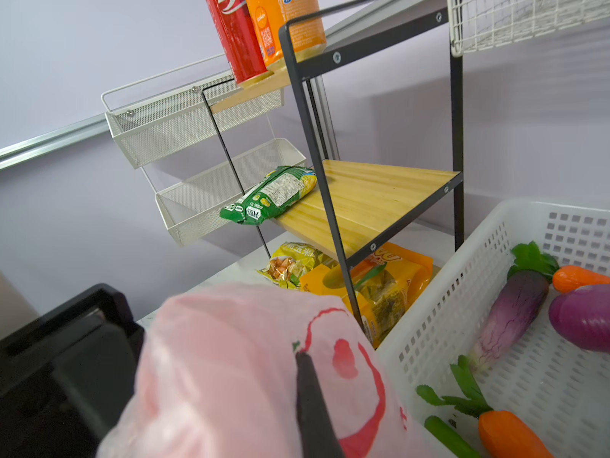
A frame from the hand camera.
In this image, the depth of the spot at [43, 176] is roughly 48 cm.
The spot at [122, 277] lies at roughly 60 cm from the camera.
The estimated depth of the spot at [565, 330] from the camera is 29 cm.
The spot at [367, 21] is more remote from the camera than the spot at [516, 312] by 15 cm.
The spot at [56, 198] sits 50 cm from the camera.
